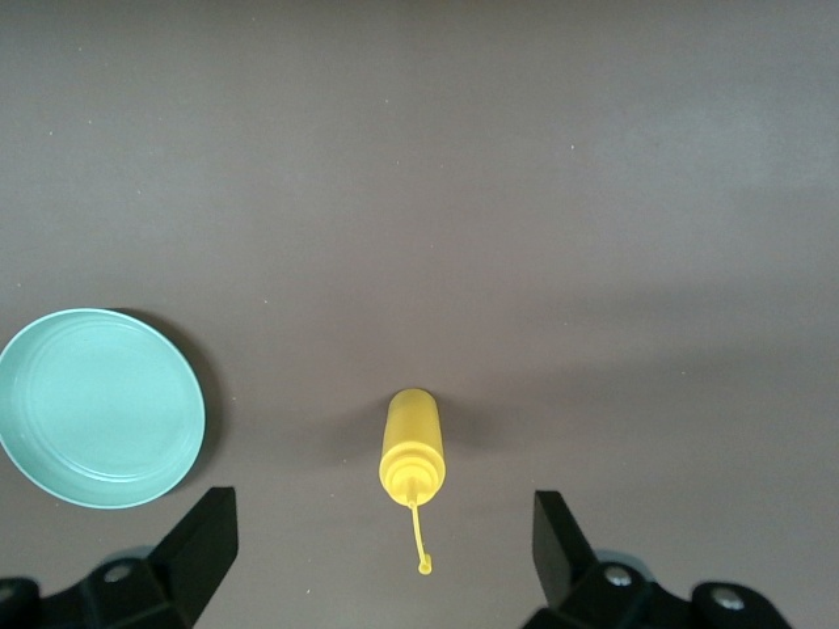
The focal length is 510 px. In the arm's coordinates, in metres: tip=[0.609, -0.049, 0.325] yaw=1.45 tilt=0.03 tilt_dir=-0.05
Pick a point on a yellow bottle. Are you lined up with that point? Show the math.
Yellow bottle: at (412, 452)
Spot straight below the gripper: (407, 329)
Error right in the picture ≈ 0.005 m
Error up in the picture ≈ -0.066 m
Picture right, in the arm's axes = (cos(yaw), sin(yaw)) = (cos(1.45), sin(1.45)) = (0.121, 0.993)
Picture up, in the arm's axes = (-sin(yaw), cos(yaw)) = (-0.993, 0.121)
Move = error right × picture right + error up × picture up = 0.005 × (0.121, 0.993) + (-0.066) × (-0.993, 0.121) = (0.066, -0.003) m
New position = tip + move = (0.609, -0.049) + (0.066, -0.003) = (0.675, -0.052) m
Length of the move = √(0.066² + (-0.003)²) = 0.066 m
Lined up (within 0.02 m)? 0.066 ≥ 0.02, so no
